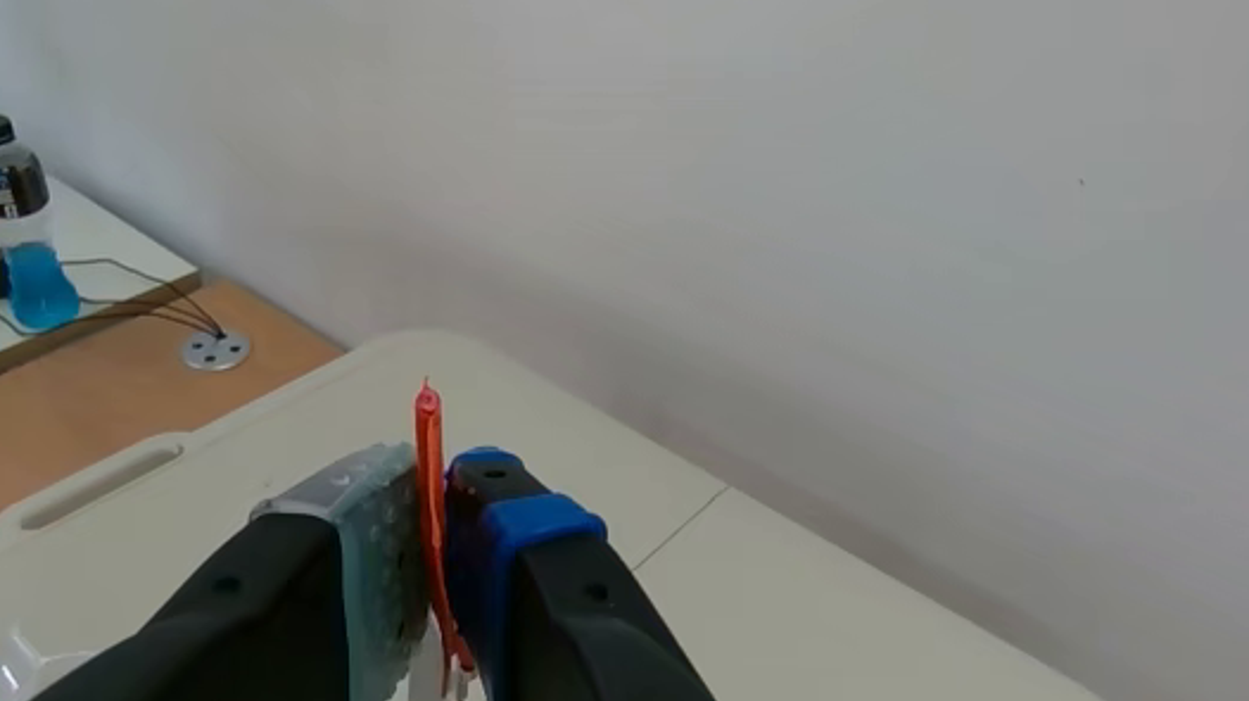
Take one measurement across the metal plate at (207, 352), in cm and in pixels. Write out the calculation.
Actual span ≈ 7.3 cm
Edge pixels: (181, 351), (248, 351)
Span in the image = 248 − 181 = 67 px
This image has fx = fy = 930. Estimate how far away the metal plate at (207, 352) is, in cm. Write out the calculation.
Distance from the camera = focal length × actual span ÷ span in the image = 930 × 7.3 ÷ 67 = 101.3 cm
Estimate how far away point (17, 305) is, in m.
1.022
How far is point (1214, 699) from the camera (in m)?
0.602
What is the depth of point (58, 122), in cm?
123.1
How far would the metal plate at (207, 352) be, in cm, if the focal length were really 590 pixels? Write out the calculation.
Distance from the camera = focal length × actual span ÷ span in the image = 590 × 7.3 ÷ 67 = 64.3 cm
